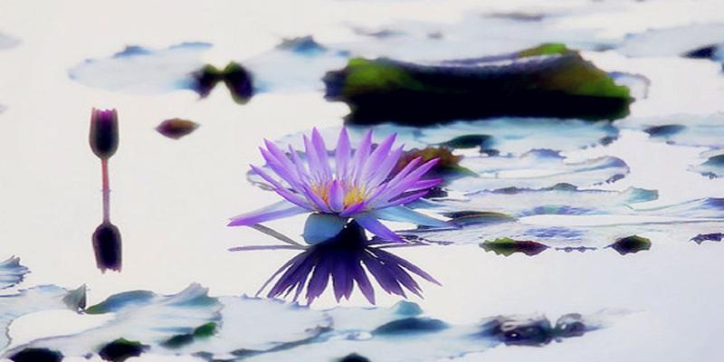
If I'm looking through this camera, how far away is the water lily petal located at (x=267, y=214)? Give it in millimetres. No need to be exact. -> 1057
What's the depth to the water lily bloom located at (x=343, y=187)? Give it in millimetres. No need to be exact. -> 1038
What's the as-the-crow-flies distance from the water lily bloom located at (x=343, y=187) to the water lily petal located at (x=267, y=214)? Give it in millimetres. No need to be exact. -> 52
